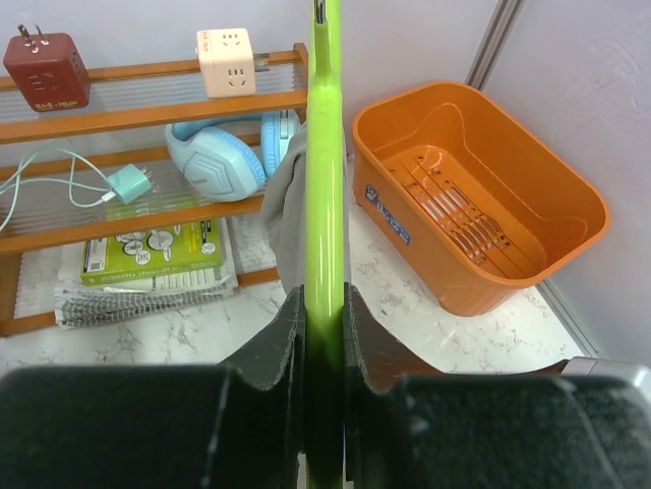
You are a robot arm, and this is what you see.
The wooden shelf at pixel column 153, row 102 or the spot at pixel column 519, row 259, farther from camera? The spot at pixel column 519, row 259
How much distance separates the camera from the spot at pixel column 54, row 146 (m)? 0.556 metres
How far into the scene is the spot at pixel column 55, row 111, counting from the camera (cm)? 43.1 centimetres
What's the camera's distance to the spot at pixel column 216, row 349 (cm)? 59.9 centimetres
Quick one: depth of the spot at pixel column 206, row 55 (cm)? 41.9 centimetres
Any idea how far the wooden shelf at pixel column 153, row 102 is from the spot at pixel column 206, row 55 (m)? 0.097 metres
